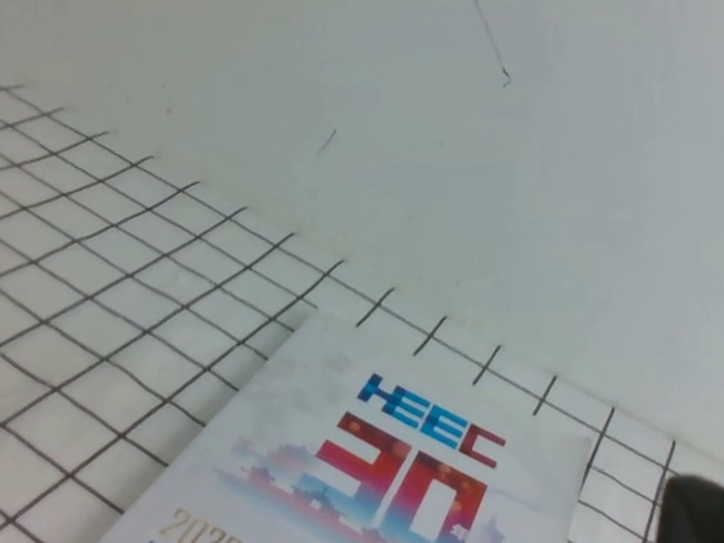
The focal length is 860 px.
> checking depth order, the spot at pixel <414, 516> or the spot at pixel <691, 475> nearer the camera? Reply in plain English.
The spot at pixel <414, 516> is nearer the lens.
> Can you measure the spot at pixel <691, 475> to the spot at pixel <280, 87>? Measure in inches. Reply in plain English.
Estimated: 16.2 inches.
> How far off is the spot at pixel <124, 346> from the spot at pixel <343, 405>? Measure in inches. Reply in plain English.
About 5.4 inches apart.
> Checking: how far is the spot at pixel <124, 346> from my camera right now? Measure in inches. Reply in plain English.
The spot at pixel <124, 346> sits about 20.7 inches away.
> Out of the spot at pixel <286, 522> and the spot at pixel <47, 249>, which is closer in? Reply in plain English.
Looks like the spot at pixel <286, 522>.
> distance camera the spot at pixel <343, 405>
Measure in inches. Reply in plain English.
Roughly 20.6 inches.
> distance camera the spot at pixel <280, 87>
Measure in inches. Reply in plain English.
I'd say 25.9 inches.
